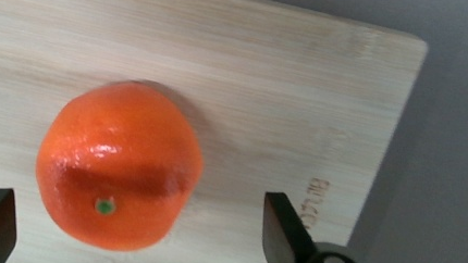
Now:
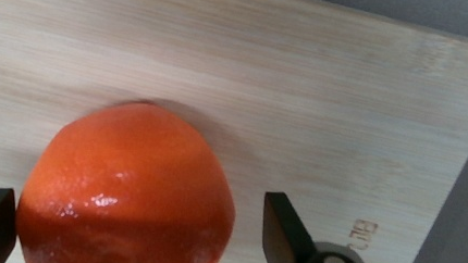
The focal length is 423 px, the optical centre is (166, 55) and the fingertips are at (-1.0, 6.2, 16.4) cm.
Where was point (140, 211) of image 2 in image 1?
[127, 156]
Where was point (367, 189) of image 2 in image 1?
[318, 152]
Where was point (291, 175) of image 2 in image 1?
[255, 141]
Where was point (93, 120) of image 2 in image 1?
[92, 93]
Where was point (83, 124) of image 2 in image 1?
[85, 96]
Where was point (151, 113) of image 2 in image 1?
[137, 89]
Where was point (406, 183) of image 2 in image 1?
[349, 146]
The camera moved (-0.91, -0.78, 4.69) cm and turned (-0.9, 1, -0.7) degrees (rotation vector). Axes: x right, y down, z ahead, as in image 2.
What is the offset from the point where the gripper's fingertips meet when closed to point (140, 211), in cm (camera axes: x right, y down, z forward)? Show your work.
In image 1: (127, 156)
Lens distortion: small
Corrected for the turn = (127, 156) rotated by (0.9, -1, 0.7) degrees = (119, 149)
Parallax in y = 149 − 211 = -62 px
Pixels from centre = 149 − 55 = 94 px
Depth = (focal length × move down − pixels from centre × move ahead) / parallax = (423 × (-0.78) − 94 × 4.69) / (-62) = (-329.94 − 440.86) / (-62) = -770.8 / (-62) = 12.4 cm
Right of the camera = (x − centre x) × depth / focal length = (140 − 166) × 12.4 / 423 = -0.8 cm
Down from the camera = (y − centre y) × depth / focal length = (211 − 55) × 12.4 / 423 = 4.6 cm
From the fingertips = (right, down, depth) − fingertips = (-0.8, 4.6, 12.4) − (-1.0, 6.2, 16.4) = (0.2, -1.6, -4.0) cm
Is that point where the fingertips would close? no
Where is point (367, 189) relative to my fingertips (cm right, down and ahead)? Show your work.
In image 1: (318, 152)
Lens distortion: small
Corrected for the turn = (318, 152) rotated by (0.9, -1, 0.7) degrees = (308, 146)
Parallax in x = 308 − 367 = -59 px
Pixels from centre = 308 − 166 = 142 px
Depth = (focal length × move right − pixels from centre × move ahead) / parallax = (423 × (-0.91) − 142 × 4.69) / (-59) = (-384.93 − 665.98) / (-59) = -1050.91 / (-59) = 17.8 cm
Right of the camera = (x − centre x) × depth / focal length = (367 − 166) × 17.8 / 423 = 8.5 cm
Down from the camera = (y − centre y) × depth / focal length = (189 − 55) × 17.8 / 423 = 5.6 cm
From the fingertips = (right, down, depth) − fingertips = (8.5, 5.6, 17.8) − (-1.0, 6.2, 16.4) = (9.5, -0.6, 1.4) cm
Is that point where the fingertips would close? no
